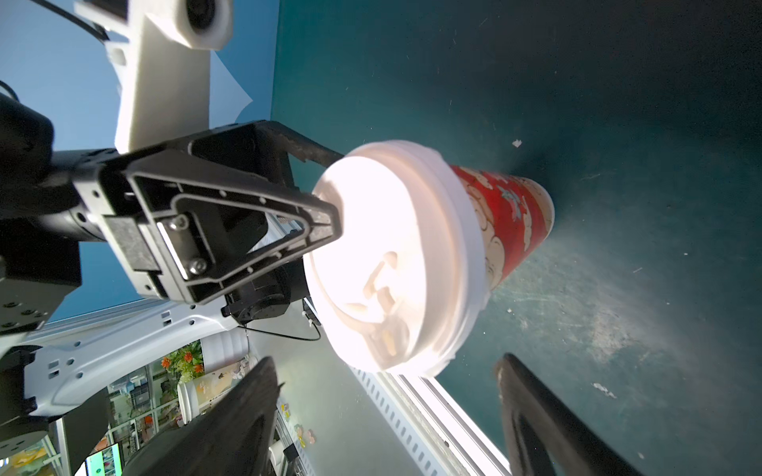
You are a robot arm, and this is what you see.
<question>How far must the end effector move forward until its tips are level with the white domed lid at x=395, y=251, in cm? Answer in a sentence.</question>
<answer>Ignoring sideways offset, the white domed lid at x=395, y=251 is ahead of the fingertips along the tool axis by 1.9 centimetres.</answer>
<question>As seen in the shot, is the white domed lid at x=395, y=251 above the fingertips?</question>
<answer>Yes.</answer>
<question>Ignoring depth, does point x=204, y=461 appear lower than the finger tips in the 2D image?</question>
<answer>Yes.</answer>
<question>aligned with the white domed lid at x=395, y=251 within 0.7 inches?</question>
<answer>No</answer>
